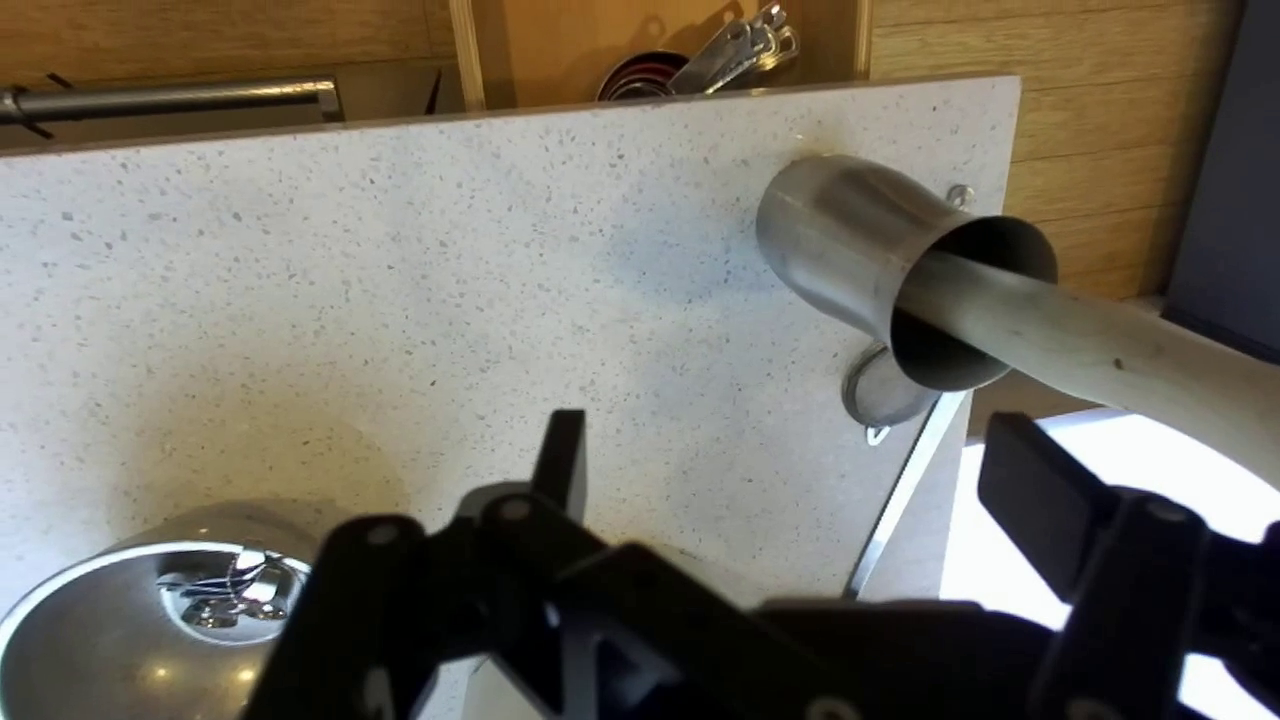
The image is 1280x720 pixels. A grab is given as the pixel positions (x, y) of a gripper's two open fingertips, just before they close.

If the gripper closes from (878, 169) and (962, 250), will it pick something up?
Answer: Yes

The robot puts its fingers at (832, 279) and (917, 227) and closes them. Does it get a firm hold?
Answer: No

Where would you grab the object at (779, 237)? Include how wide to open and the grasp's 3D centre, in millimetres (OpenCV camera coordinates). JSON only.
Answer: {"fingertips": [[837, 331], [951, 181]], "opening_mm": 85, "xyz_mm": [117, -49, 345]}

